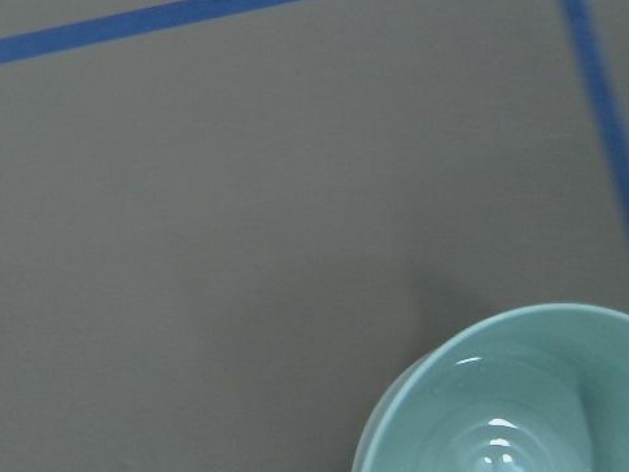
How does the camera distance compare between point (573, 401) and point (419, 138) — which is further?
point (419, 138)

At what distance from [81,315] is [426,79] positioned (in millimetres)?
161

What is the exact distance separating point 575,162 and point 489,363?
8.8 centimetres

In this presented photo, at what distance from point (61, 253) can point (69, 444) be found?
2.74 inches

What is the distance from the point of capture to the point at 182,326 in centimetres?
22.6

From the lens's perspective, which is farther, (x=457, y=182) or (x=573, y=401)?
(x=457, y=182)

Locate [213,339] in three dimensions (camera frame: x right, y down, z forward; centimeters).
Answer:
(-3.8, 3.8, 22.6)

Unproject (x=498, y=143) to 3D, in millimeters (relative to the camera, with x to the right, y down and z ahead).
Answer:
(73, -37, 238)

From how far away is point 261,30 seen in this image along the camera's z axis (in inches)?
9.37

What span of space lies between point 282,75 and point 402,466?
0.153m

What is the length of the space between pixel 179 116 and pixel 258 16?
5.1cm

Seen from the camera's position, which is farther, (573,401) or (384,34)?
(384,34)

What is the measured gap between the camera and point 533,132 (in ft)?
0.784

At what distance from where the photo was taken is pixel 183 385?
0.736 ft

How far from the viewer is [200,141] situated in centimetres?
23.3

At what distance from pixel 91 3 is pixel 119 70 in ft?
0.100

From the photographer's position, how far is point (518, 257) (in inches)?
9.22

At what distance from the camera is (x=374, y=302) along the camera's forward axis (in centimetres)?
23.0

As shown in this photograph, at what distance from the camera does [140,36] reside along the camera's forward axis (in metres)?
0.236

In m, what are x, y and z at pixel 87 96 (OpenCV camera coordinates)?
(-0.088, -0.054, 0.233)

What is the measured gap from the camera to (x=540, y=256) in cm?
23.5
